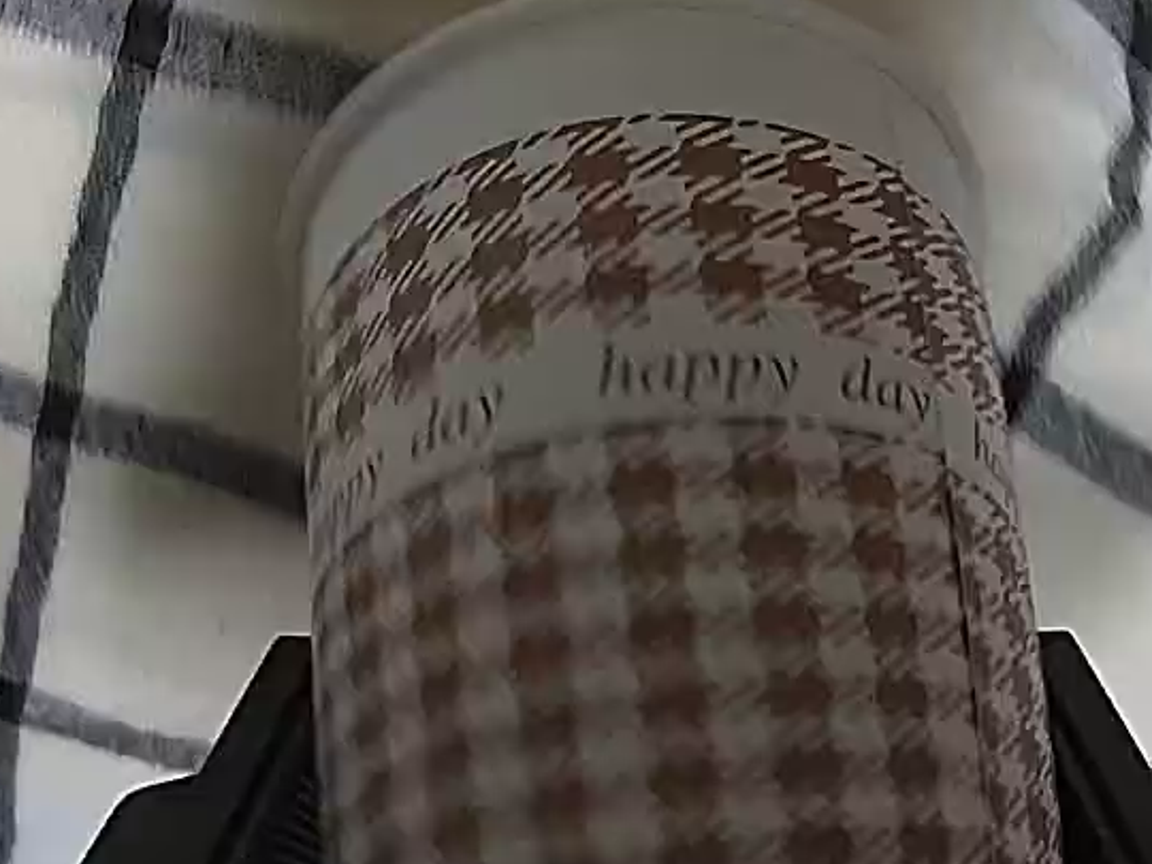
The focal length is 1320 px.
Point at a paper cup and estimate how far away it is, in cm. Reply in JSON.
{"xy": [679, 666], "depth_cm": 7.9}
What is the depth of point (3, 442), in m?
0.159
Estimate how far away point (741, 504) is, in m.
0.085
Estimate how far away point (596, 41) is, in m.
0.106
